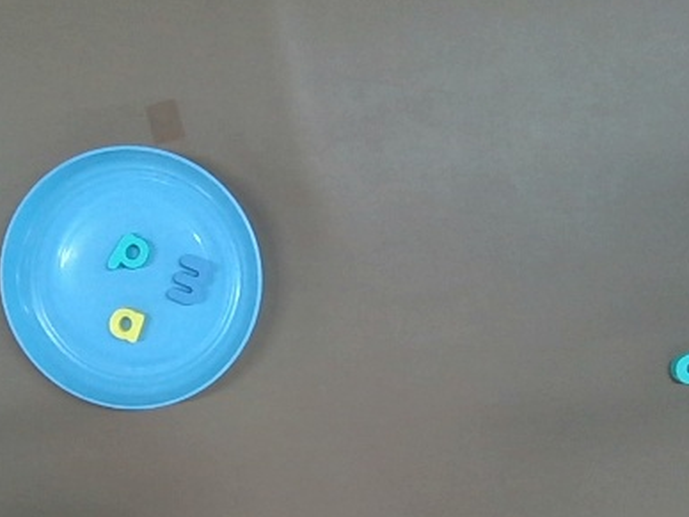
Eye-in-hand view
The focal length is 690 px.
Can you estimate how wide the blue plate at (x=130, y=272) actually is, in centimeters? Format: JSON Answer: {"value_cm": 19.7}
